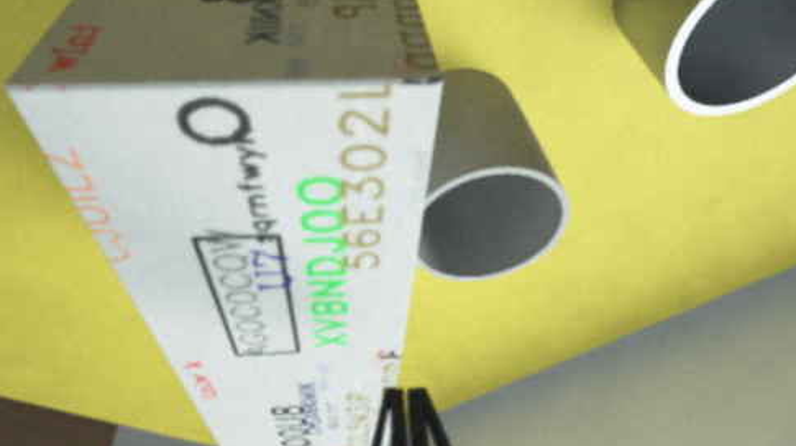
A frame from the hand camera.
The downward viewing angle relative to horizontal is 44°.
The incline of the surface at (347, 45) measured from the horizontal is 90°.
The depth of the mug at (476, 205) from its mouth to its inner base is 9.0 cm.
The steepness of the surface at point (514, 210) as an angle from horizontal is 89°.
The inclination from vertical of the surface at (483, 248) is 0°.
